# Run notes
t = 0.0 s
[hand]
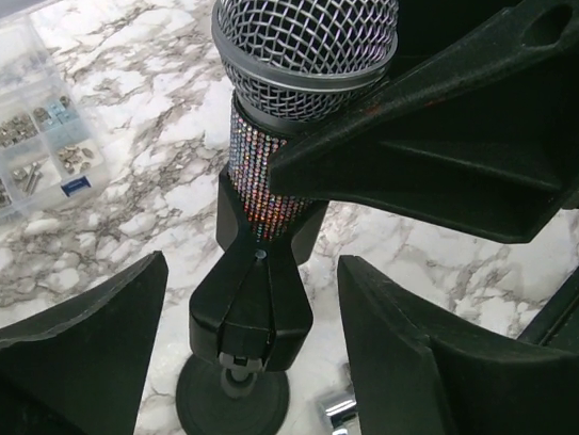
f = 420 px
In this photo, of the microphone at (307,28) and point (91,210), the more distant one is point (91,210).
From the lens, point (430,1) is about 130 millimetres away.
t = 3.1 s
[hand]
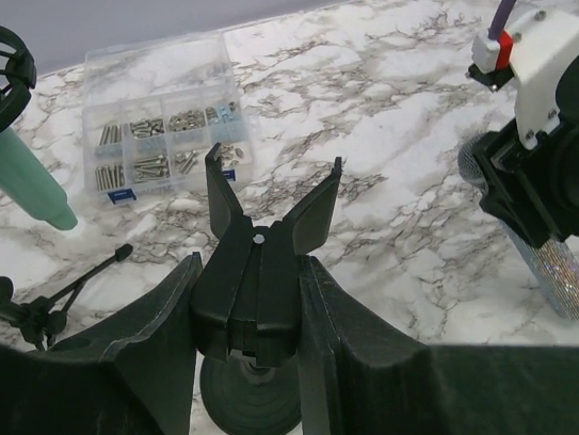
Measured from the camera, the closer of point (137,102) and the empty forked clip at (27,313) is the empty forked clip at (27,313).
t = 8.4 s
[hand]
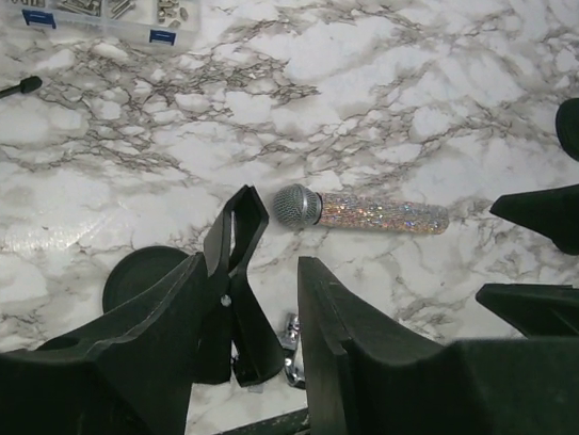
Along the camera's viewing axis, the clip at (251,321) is 156 millimetres out.
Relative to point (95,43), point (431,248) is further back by 131 millimetres.
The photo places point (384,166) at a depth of 561 millimetres.
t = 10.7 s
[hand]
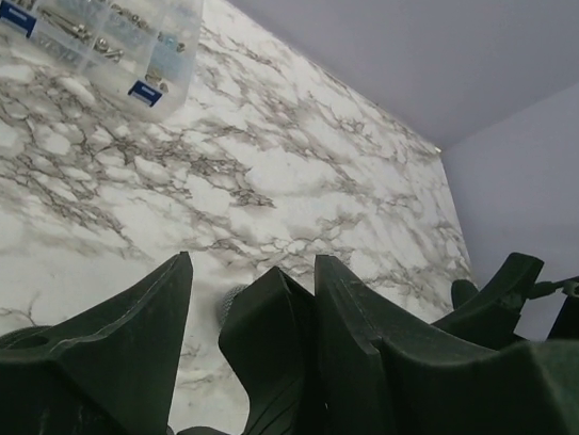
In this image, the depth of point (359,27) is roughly 700 millimetres.
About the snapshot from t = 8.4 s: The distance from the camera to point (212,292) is 152 millimetres.
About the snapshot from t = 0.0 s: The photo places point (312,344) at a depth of 440 millimetres.
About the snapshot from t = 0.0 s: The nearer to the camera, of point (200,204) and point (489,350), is point (489,350).
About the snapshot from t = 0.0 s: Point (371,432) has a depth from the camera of 107 millimetres.
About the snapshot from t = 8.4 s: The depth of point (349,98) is 553 millimetres.
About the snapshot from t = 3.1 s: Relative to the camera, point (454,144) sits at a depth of 563 millimetres.
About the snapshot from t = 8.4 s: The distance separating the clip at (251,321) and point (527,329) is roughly 181 millimetres.
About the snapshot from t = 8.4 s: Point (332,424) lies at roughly 73 millimetres from the camera.
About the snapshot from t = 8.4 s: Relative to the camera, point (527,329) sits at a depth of 248 millimetres.
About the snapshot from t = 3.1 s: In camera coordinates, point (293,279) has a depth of 125 millimetres.
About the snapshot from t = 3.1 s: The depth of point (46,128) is 543 millimetres.
